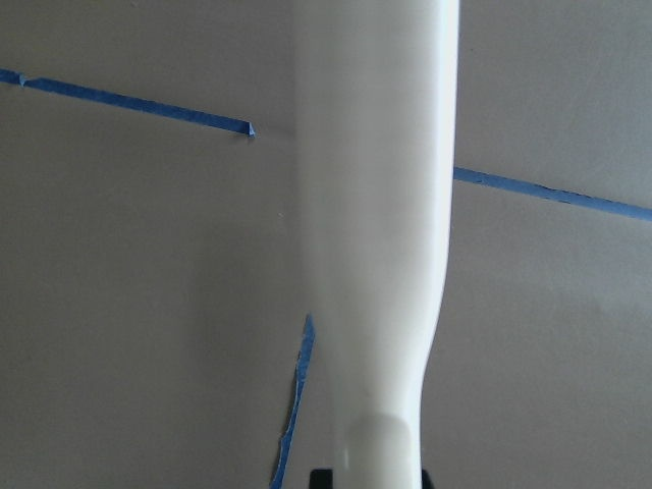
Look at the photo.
Operator: Taking depth into account, what's the distance between the spot at pixel [166, 316] and the spot at pixel [117, 33]? Spell it out.
Robot: two hundred thirty-five millimetres
Operator: How long would a straight line from the spot at pixel [107, 439] to the spot at pixel [348, 172] be? Spell it out.
Robot: four hundred four millimetres
Operator: From where this photo was taken, how far away is the spot at pixel [117, 33]? Spell it out.
Robot: three hundred seventy-seven millimetres
